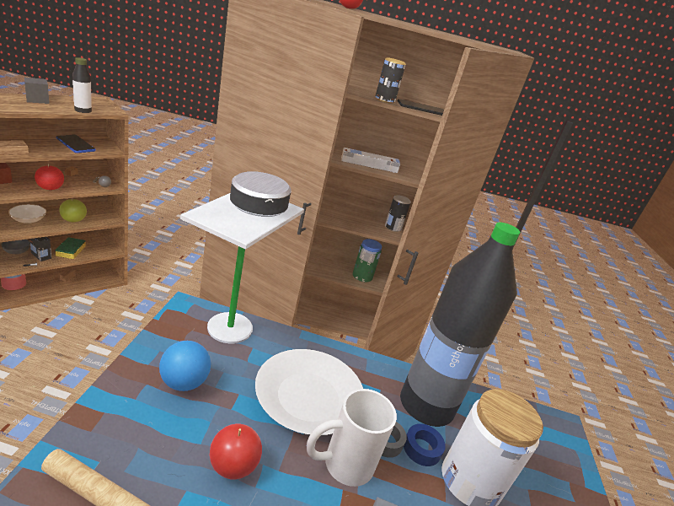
What's the camera's distance to the jar @ x=491, y=448? A rough figure will do. Tell me briefly.
Answer: 536 mm from the camera.
Need depth of the mug @ x=353, y=441 from the camera. A rough figure will do. Tell me briefly.
Answer: About 540 mm.
Which is nearer to us in this shot, the point at x=358, y=428 or the plate @ x=304, y=388? Tell me briefly.
Answer: The point at x=358, y=428, I think.
Compute the depth of the ball @ x=184, y=365 in camera coordinates. A rough figure will do. Tell me briefly.
Answer: Estimated at 606 mm.
